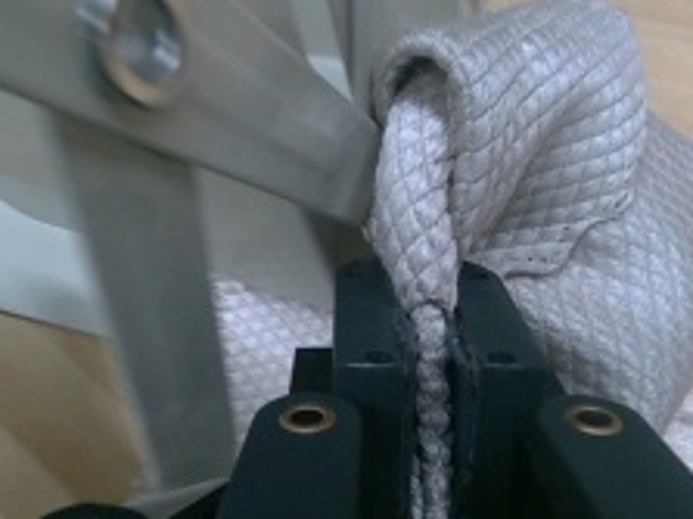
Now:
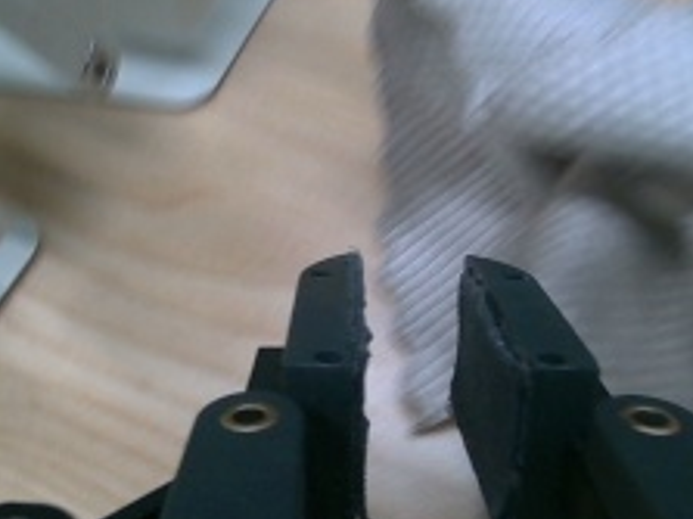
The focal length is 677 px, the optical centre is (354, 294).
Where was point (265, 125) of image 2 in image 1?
hidden
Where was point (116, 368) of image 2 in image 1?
out of view
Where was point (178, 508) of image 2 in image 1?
on the gripper
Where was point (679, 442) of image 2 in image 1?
on the gripper
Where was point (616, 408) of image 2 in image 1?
on the gripper
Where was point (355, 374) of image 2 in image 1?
on the gripper
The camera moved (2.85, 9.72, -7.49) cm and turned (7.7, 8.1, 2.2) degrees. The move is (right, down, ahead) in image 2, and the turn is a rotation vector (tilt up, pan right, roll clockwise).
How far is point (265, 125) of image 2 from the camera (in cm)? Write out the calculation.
Same point in image 1: hidden, so can't triangulate
Depth by eye ~ 19.0 cm
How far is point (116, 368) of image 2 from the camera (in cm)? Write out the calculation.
Same point in image 1: out of view, so can't triangulate
Depth by eye ~ 14.9 cm
